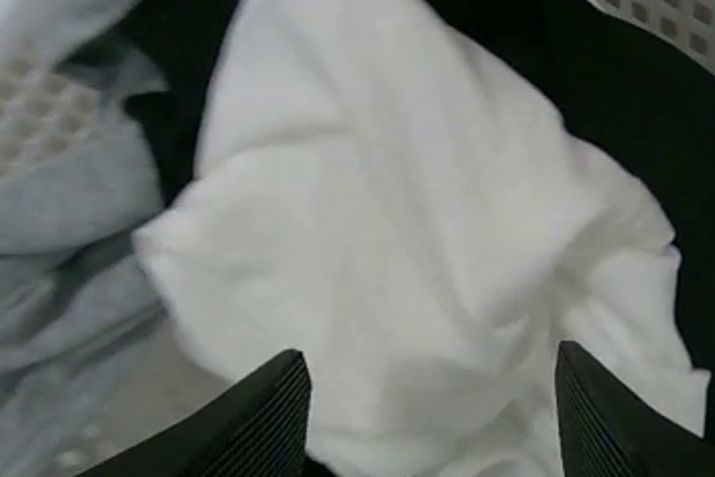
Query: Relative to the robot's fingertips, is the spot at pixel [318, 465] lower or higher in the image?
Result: Lower.
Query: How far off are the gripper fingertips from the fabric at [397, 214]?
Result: 0.051 meters.
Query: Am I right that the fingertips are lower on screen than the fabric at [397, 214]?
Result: Yes.
